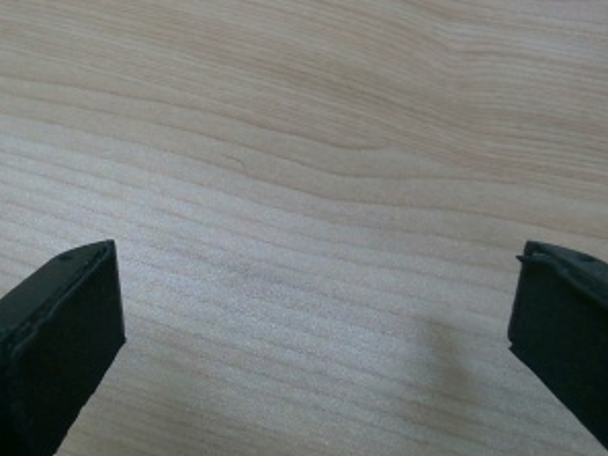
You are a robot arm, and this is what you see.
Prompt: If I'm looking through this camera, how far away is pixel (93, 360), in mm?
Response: 75 millimeters.

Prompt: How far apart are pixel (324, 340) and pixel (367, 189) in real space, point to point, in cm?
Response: 4.7 centimeters.

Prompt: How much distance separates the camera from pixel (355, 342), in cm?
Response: 11.8 centimeters.

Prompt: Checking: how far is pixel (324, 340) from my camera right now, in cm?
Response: 11.8 centimeters.

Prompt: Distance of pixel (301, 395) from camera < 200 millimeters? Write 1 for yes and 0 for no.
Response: 1

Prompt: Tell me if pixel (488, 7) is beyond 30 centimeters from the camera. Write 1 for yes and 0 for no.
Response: 0

